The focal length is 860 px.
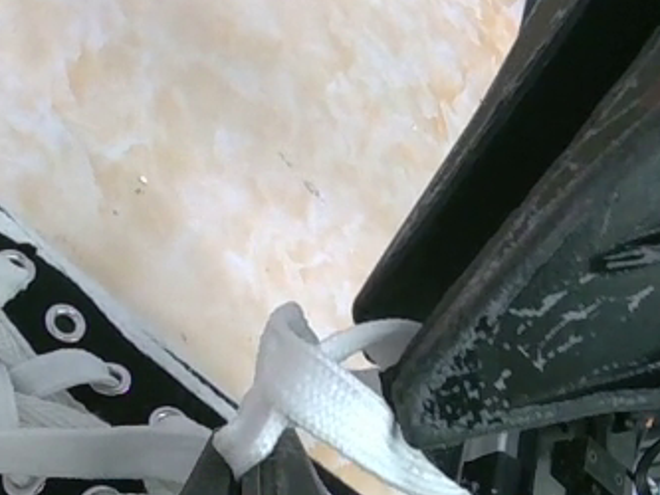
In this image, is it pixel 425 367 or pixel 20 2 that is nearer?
pixel 425 367

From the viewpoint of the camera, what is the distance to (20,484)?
0.477ft

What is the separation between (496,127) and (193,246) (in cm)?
16.0

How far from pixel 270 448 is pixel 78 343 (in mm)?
63

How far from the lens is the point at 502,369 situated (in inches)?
4.68

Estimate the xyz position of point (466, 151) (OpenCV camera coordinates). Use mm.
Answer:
(20, -14, 136)

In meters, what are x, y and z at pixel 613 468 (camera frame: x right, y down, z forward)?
(0.126, 0.099, 0.386)

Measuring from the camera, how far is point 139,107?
0.283 metres

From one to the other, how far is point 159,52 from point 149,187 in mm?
54

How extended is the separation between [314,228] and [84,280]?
0.492ft

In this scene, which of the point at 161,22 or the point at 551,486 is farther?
the point at 551,486

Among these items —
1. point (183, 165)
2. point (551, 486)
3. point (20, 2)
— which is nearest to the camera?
point (20, 2)

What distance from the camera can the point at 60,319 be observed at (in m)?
0.169

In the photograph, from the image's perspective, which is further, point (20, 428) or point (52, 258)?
point (52, 258)

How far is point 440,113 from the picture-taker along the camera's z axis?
418 millimetres

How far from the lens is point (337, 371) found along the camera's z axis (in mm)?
119

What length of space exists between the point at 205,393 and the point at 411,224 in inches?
2.50

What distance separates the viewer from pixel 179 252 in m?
0.272

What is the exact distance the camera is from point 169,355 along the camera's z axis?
17.9 centimetres

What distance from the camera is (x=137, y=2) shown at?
30.0cm

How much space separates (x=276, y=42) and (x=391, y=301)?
0.226 meters

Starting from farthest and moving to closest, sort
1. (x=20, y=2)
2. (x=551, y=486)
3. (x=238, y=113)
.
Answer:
1. (x=551, y=486)
2. (x=238, y=113)
3. (x=20, y=2)

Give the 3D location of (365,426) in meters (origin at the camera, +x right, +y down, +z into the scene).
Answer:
(0.005, 0.025, 0.120)
